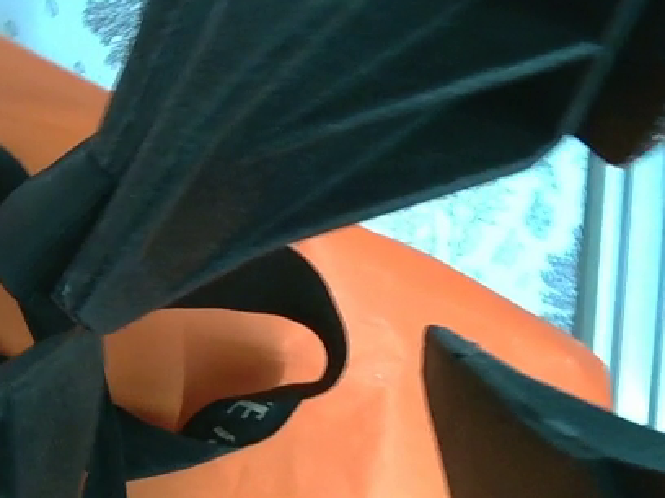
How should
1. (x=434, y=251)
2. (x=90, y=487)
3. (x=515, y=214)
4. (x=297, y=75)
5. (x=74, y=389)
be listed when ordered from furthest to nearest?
(x=515, y=214), (x=434, y=251), (x=90, y=487), (x=74, y=389), (x=297, y=75)

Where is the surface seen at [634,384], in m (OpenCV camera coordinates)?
(0.151, 0.068, 0.338)

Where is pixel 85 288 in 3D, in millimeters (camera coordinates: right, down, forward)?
(-34, 6, 85)

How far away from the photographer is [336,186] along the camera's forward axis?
0.327ft

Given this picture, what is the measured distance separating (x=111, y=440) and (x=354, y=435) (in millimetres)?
75

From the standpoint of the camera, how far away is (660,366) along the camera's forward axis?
347mm

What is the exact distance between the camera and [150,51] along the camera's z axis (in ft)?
0.24

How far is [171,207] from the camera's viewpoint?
0.253 feet

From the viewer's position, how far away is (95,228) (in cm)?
8.3

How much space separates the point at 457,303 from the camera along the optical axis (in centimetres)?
23.4

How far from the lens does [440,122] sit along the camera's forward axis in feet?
0.34

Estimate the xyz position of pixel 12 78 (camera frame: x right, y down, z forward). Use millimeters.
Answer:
(-90, -48, 170)

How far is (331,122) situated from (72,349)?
0.242 ft

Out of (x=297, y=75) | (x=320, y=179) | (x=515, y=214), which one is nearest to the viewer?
(x=297, y=75)

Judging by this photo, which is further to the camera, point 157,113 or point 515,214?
point 515,214

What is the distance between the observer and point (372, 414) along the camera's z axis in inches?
8.07

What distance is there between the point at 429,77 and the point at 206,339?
125 mm

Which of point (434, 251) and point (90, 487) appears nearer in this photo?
point (90, 487)

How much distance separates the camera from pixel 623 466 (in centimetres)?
7.0

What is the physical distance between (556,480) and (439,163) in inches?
1.89

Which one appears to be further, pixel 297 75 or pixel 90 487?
pixel 90 487

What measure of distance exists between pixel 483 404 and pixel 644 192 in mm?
271

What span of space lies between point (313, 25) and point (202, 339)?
13.7 centimetres
